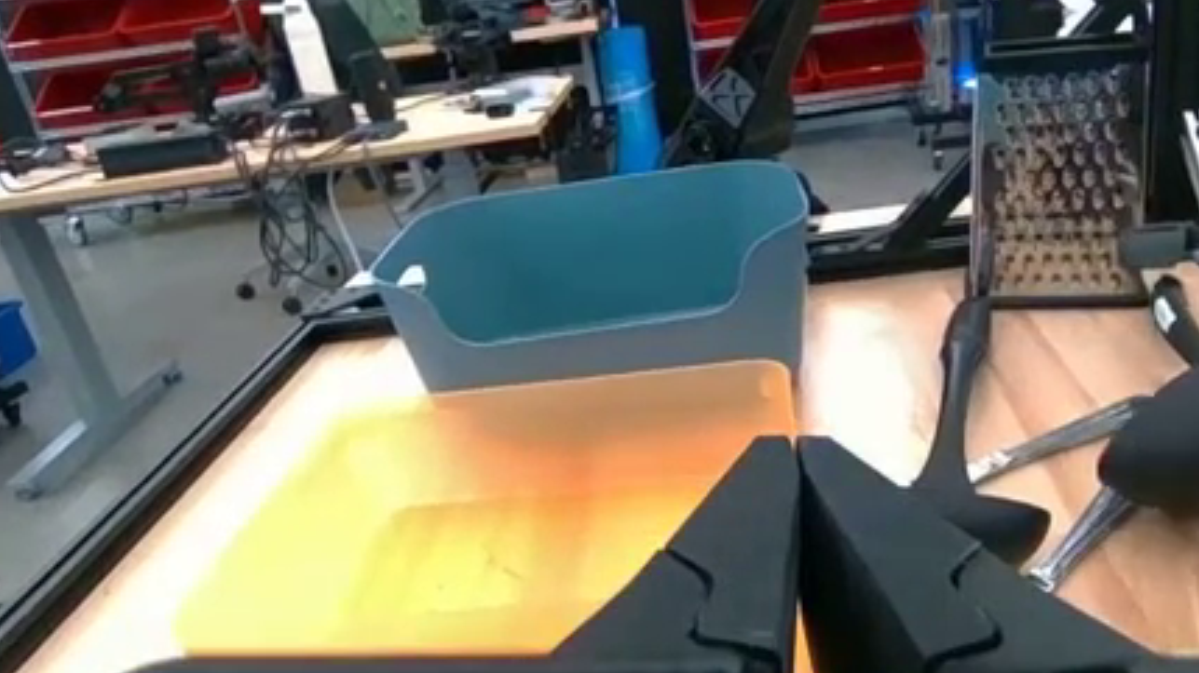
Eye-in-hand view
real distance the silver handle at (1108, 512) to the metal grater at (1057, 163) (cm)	30.5
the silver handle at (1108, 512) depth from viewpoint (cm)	44.7
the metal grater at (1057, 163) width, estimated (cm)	11.8
